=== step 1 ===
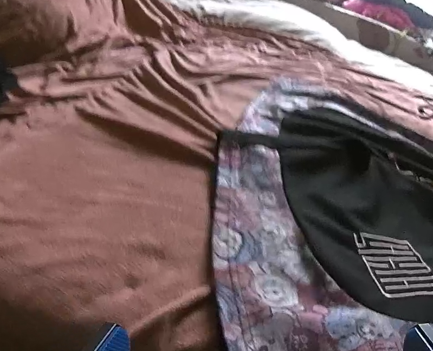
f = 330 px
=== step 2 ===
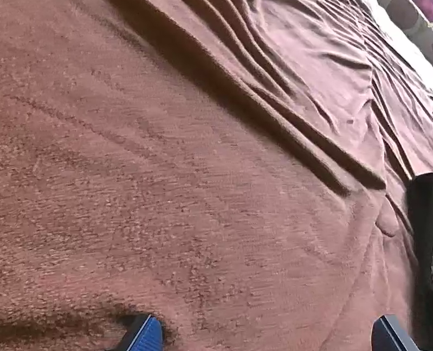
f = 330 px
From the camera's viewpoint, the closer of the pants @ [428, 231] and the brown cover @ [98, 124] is the brown cover.
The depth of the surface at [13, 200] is 11.4 centimetres.
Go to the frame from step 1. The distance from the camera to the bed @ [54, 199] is 25.6 centimetres.
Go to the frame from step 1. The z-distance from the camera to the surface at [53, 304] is 17.9 centimetres.
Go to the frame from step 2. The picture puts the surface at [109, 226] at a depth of 13.2 centimetres.
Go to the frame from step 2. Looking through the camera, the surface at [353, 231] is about 22.7 centimetres away.
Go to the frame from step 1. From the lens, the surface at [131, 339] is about 17.3 centimetres away.
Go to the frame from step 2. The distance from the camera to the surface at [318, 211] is 21.7 centimetres.
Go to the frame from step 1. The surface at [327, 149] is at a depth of 38.9 centimetres.
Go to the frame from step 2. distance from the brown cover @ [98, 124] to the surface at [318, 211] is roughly 15.1 centimetres
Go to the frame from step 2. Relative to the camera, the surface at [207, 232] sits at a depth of 15.8 centimetres.
